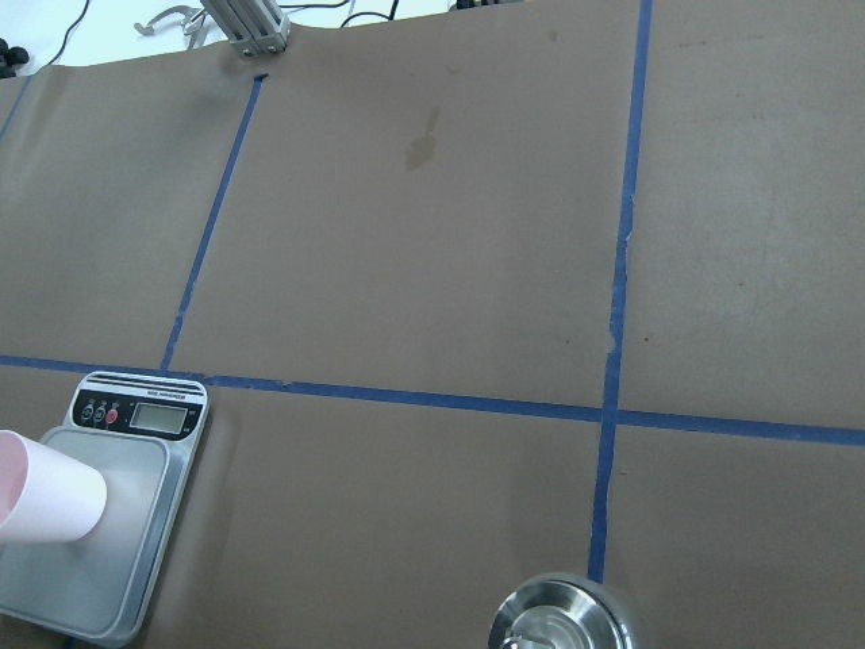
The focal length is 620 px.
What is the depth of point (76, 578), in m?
0.47
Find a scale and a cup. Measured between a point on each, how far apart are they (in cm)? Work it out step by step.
Scale: at (133, 426), depth ≈ 52.5 cm
Cup: at (52, 494), depth ≈ 43.2 cm
Difference across the image ≈ 3.4 cm
Depth difference = 52.5 - 43.2 = 9.3 cm
Distance = √(difference across the image² + depth difference²) = √(3.4² + 9.3²) = 9.9 cm
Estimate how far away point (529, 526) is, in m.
0.41
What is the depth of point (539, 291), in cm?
48.1
